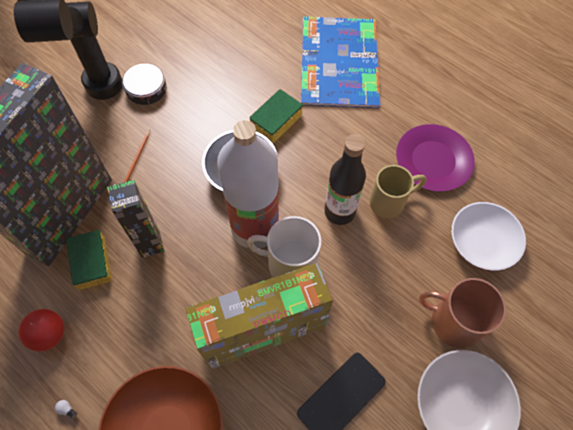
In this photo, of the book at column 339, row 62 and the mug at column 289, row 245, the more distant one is the book.
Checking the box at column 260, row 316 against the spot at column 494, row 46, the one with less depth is the box at column 260, row 316.
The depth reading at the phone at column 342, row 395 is 0.857 meters.
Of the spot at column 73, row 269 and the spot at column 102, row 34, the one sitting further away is the spot at column 102, row 34.
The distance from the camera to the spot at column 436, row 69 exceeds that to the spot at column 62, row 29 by 0.358 meters.
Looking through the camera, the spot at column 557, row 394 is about 0.866 meters away.
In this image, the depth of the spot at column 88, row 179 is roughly 0.957 meters.
